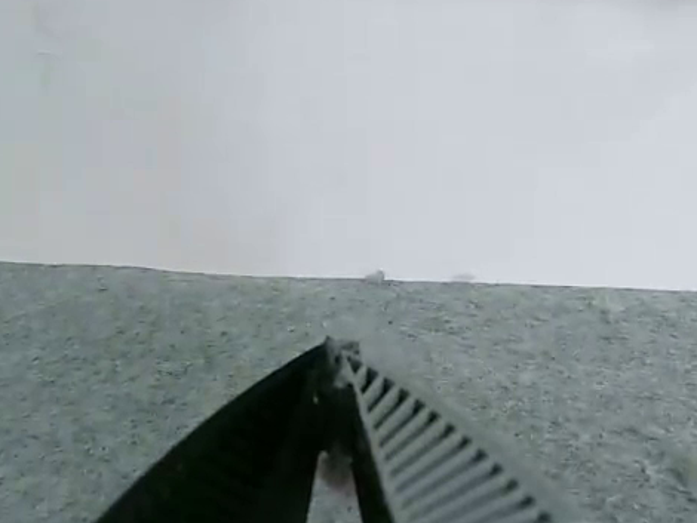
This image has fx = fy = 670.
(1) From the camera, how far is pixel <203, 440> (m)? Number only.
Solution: 0.107
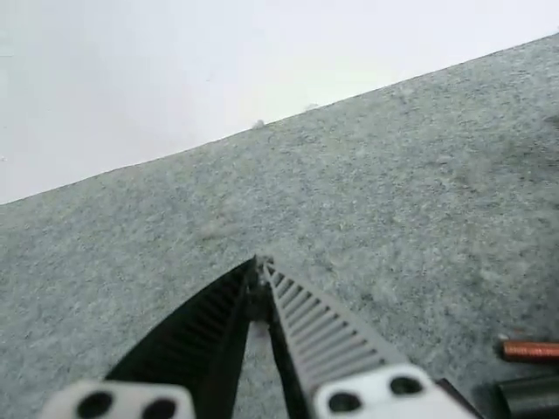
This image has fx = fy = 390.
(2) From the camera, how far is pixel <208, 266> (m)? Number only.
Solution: 0.358
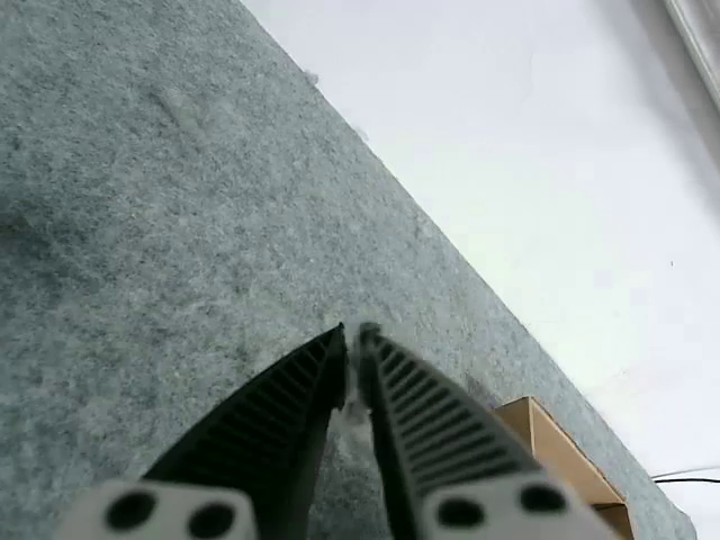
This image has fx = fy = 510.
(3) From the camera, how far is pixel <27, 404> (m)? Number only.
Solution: 0.162
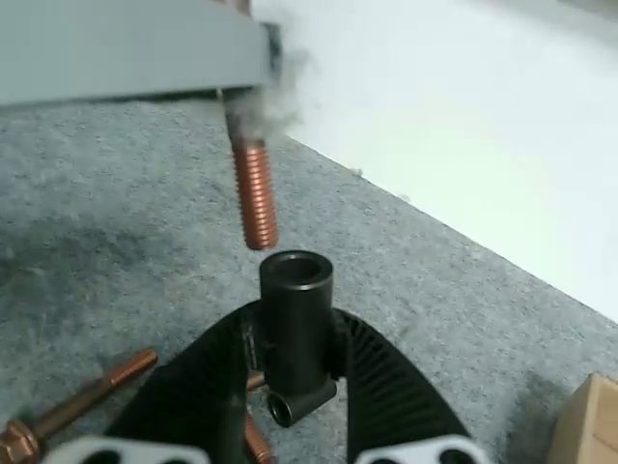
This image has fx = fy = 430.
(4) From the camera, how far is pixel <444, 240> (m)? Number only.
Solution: 0.429
